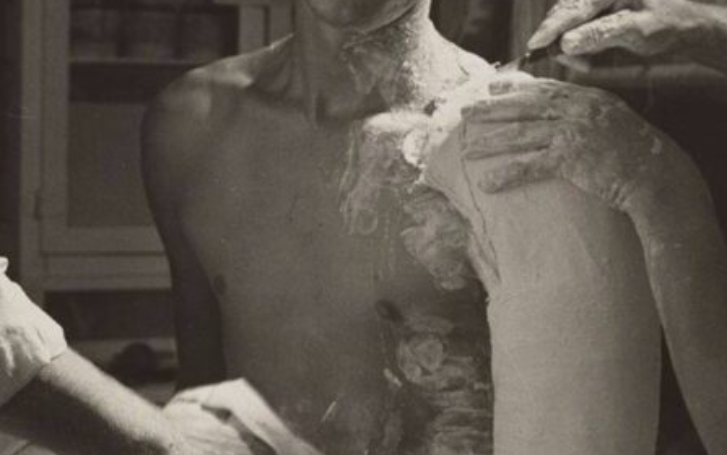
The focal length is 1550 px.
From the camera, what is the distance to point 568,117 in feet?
3.96

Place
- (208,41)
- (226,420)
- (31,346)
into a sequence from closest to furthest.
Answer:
(31,346), (226,420), (208,41)

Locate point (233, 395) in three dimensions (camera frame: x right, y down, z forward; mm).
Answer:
(-99, 128, 1185)

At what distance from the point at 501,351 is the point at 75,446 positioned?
16.1 inches

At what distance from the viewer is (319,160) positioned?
137 centimetres

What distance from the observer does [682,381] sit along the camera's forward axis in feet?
3.58

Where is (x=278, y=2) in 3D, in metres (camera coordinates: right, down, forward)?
(-0.08, -0.20, 1.37)

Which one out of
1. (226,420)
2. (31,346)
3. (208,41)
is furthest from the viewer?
(208,41)

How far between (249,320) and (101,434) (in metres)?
0.38

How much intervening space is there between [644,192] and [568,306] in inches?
4.7

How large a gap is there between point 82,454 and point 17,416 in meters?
0.06

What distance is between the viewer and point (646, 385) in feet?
4.03

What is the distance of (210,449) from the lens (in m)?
1.14

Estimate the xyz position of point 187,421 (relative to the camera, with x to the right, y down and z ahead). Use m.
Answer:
(-0.13, 0.14, 1.14)

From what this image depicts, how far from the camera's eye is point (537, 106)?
1.23 m

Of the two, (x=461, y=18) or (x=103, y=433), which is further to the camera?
(x=461, y=18)

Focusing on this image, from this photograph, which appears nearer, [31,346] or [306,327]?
[31,346]

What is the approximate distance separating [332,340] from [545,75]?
0.30 m

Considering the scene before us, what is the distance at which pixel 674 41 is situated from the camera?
1.19 metres

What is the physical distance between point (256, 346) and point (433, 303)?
0.56 feet

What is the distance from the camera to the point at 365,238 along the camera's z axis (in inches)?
53.1

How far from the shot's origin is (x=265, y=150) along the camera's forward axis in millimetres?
1394
